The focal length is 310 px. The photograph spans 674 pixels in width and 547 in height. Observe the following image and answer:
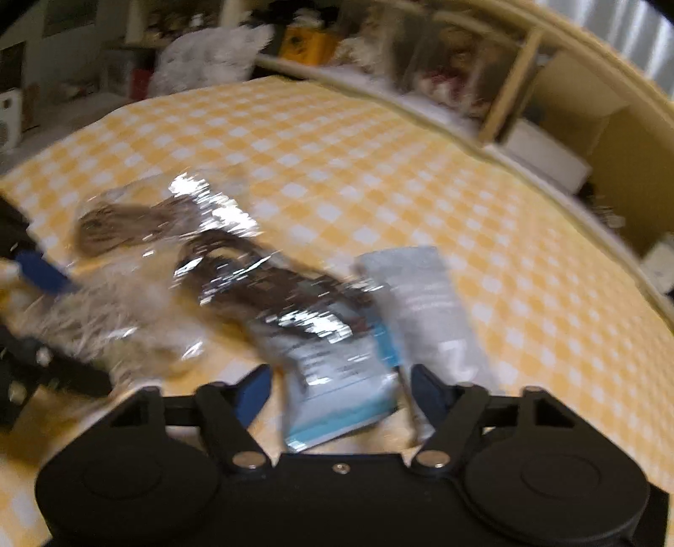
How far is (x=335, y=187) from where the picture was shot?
0.295m

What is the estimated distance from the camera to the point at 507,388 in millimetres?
208

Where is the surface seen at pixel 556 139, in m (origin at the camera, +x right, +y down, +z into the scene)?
(0.483, -0.348, 0.528)

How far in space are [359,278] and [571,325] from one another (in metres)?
0.239

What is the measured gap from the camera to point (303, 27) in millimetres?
518

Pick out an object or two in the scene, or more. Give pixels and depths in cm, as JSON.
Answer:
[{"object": "blue-and-white packet", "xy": [337, 386], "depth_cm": 15.5}]

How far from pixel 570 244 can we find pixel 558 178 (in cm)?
19.0

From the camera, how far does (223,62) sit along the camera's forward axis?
48.3 cm

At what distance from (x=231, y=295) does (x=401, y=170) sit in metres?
0.271

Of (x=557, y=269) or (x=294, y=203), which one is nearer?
(x=294, y=203)

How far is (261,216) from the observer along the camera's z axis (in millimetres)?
245

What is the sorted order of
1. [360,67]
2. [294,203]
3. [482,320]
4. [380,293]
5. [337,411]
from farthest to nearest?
[360,67] > [294,203] > [482,320] > [380,293] > [337,411]

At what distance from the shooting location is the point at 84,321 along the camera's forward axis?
0.118 m

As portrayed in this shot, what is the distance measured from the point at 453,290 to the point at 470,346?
53 mm

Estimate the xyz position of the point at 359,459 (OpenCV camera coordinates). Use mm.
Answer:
(3, 34, 57)

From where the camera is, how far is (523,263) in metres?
0.310

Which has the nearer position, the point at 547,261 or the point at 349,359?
the point at 349,359

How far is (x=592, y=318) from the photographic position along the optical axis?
0.950 ft
